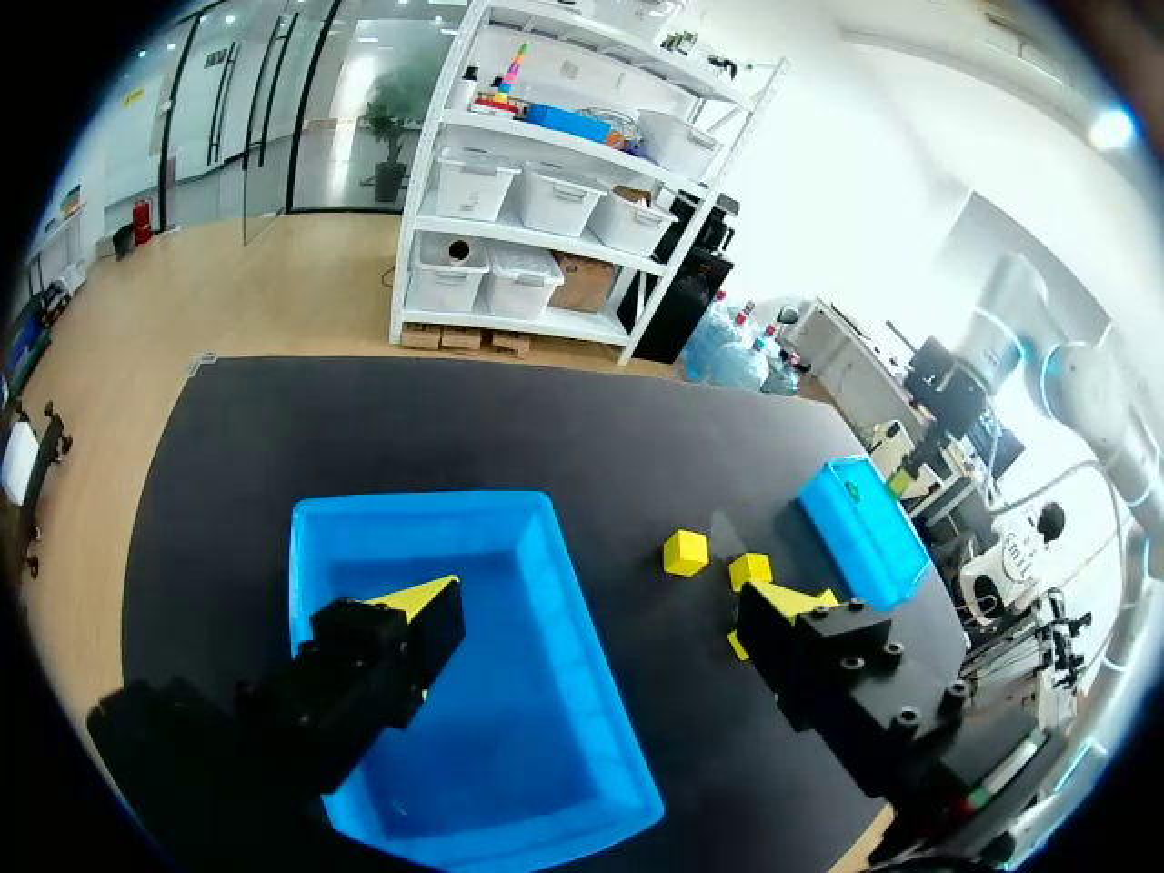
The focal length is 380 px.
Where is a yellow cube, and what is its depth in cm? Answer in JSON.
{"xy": [684, 553], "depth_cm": 31.9}
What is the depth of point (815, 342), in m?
2.898
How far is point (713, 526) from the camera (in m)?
0.396
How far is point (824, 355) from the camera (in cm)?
286.3
